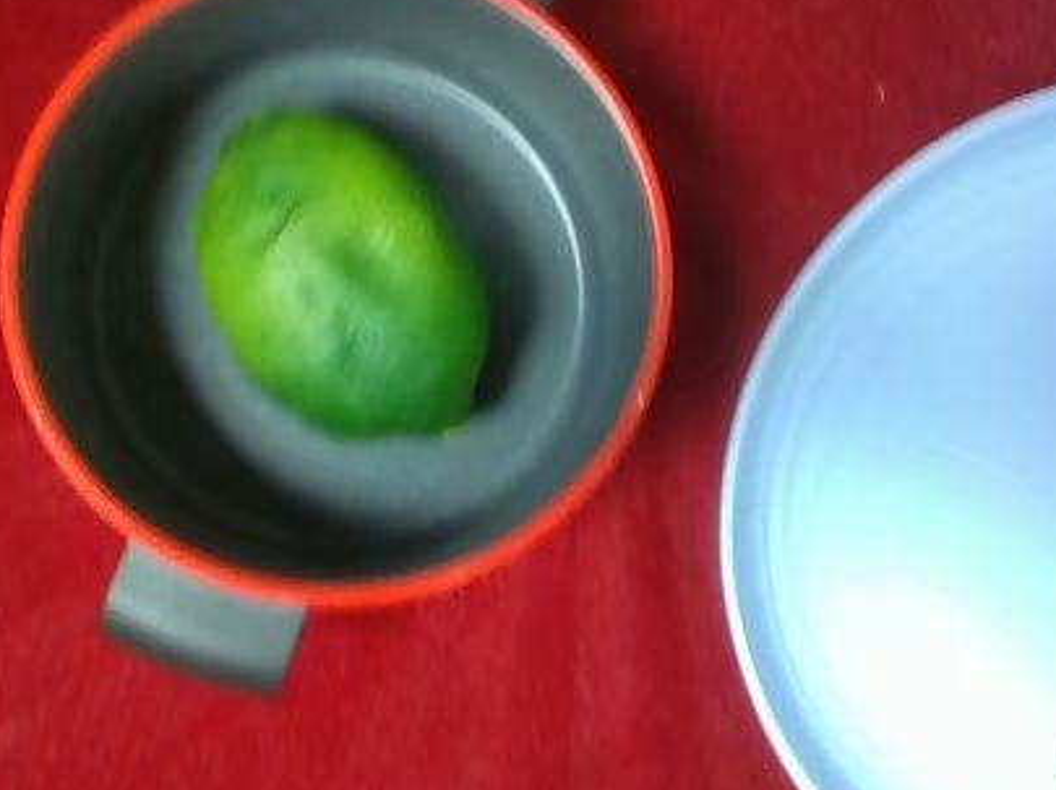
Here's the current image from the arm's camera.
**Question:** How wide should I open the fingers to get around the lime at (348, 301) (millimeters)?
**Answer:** About 56 millimeters across.

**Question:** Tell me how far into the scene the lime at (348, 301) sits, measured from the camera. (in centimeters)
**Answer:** I'd say 34.2 centimeters.

